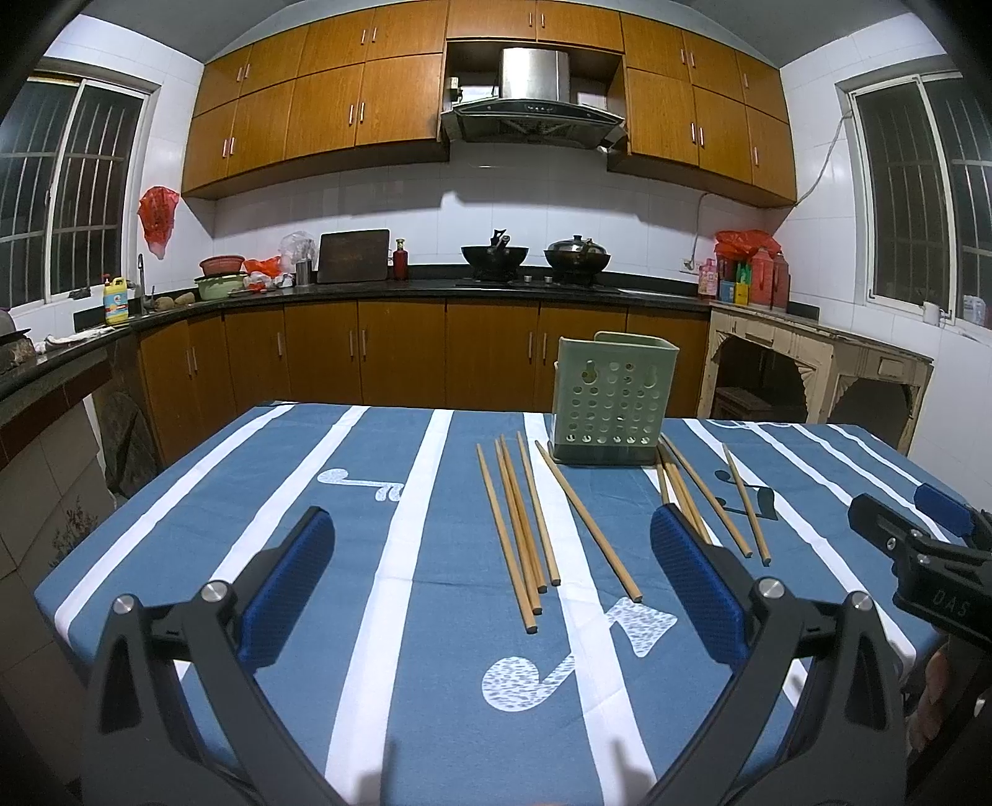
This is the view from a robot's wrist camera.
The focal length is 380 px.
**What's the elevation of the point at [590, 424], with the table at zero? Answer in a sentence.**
The point at [590, 424] is 5 cm above the table.

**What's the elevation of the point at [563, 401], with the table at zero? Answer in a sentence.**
The point at [563, 401] is 7 cm above the table.

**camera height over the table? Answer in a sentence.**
The lens's height over the table is 21 cm.

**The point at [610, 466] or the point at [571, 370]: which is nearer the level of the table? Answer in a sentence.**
Of the point at [610, 466] and the point at [571, 370], the point at [610, 466] is lower.

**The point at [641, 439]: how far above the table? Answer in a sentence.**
Relative to the table, the height of the point at [641, 439] is 3 cm.

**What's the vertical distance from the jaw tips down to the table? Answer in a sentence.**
To bring its tips level with the table, the hand must descend 13 cm.

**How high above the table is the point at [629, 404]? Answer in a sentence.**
Measured up from the table, the point at [629, 404] is at 7 cm.

